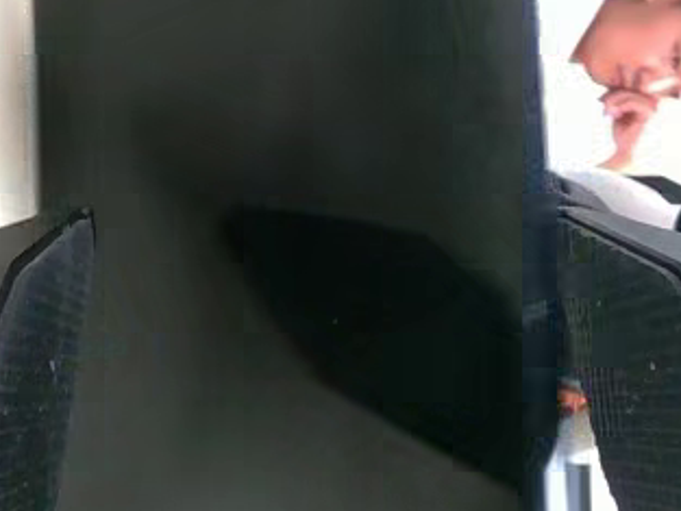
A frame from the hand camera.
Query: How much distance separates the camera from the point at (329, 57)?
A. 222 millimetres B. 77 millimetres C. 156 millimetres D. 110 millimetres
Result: D
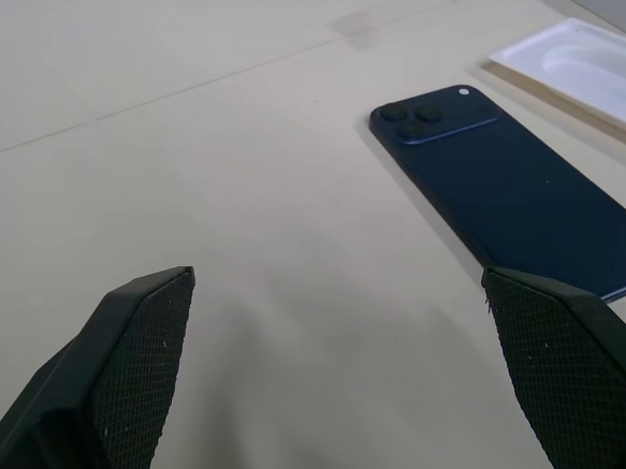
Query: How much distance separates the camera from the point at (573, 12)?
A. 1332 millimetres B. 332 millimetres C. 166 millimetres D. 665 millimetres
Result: B
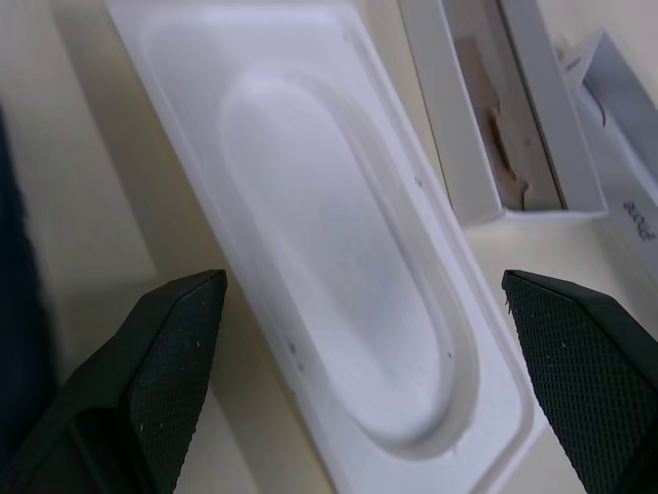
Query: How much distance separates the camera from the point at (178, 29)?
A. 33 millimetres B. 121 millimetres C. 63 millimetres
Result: B
